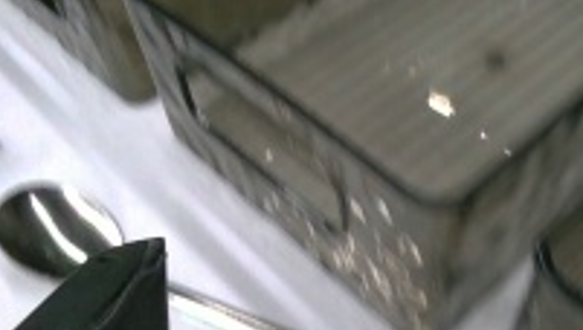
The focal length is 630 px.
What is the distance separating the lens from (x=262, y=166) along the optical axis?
21.4cm

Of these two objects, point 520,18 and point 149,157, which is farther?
point 520,18

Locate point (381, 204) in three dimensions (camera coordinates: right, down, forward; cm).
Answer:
(2.3, 1.0, 16.0)

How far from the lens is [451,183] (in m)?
0.242

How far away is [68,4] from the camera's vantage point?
10.74 inches

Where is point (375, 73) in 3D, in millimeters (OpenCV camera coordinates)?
(38, -41, 290)

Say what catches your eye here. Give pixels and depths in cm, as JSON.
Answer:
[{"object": "spoon", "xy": [56, 230], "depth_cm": 23.4}]

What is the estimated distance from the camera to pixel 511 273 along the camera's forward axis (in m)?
0.211

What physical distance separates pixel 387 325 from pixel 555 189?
0.227 ft

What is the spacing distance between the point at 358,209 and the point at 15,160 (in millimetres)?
179

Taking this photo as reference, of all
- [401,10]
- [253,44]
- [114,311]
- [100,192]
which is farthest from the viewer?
[401,10]

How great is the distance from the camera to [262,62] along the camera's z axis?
30.4cm

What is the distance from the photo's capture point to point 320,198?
191mm

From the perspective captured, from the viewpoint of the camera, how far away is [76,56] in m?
0.317

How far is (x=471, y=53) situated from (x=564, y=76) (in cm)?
4.2

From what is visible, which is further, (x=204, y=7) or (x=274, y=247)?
(x=204, y=7)

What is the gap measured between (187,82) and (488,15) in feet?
0.527

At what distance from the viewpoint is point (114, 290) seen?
0.078 metres
